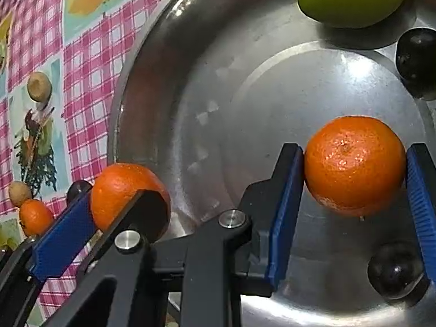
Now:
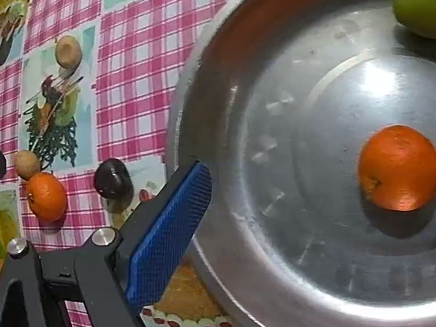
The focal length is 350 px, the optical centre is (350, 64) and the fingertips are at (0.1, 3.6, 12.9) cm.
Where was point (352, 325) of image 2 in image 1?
out of view
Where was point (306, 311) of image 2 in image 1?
[246, 318]
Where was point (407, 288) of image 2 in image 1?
[344, 294]
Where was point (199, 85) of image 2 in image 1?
[130, 106]
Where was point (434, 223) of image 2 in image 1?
[363, 226]
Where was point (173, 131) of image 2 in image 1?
[113, 152]
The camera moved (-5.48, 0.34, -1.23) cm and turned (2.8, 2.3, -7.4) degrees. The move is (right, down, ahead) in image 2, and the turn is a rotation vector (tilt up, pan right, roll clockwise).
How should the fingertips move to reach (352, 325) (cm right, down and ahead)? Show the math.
Same point in image 1: out of view, so can't triangulate
Depth ≈ 14.5 cm
Right of the camera ≈ 0.1 cm
Down from the camera ≈ 13.5 cm
From the fingertips = (right, down, depth) - fingertips = (0.1, 13.5, 14.5) - (0.1, 3.6, 12.9) = (0.0, 9.9, 1.6) cm
Would closing now pinch that exact spot? no
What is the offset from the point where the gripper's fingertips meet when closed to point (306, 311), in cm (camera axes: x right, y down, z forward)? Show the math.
Same point in image 1: (246, 318)
Lens distortion: too large to triangulate
Depth ≈ 14.8 cm
Right of the camera ≈ -2.3 cm
Down from the camera ≈ 12.9 cm
From the fingertips = (right, down, depth) - fingertips = (-2.3, 12.9, 14.8) - (0.1, 3.6, 12.9) = (-2.4, 9.3, 1.9) cm
Would closing now pinch that exact spot? no
